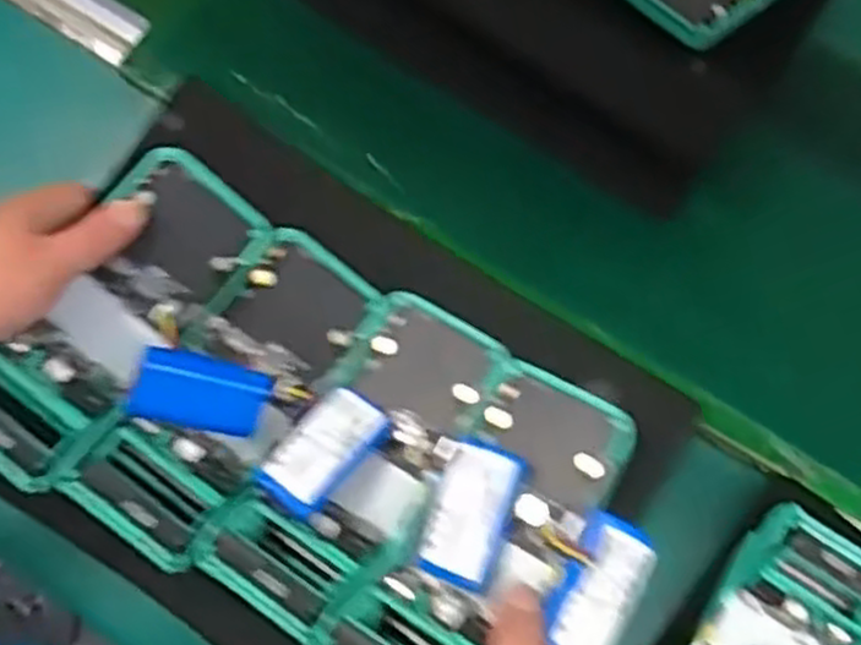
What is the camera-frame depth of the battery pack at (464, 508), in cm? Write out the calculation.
Edges: (495, 448), (454, 585)
True span across the line of sight ≈ 6.9 cm
Apparent span = √((495 - 454)² + (585 - 448)²) = 143 px
Focal length ≈ 920 px
Depth = focal length × true span / apparent span = 920 × 6.9 / 143 = 44.4 cm
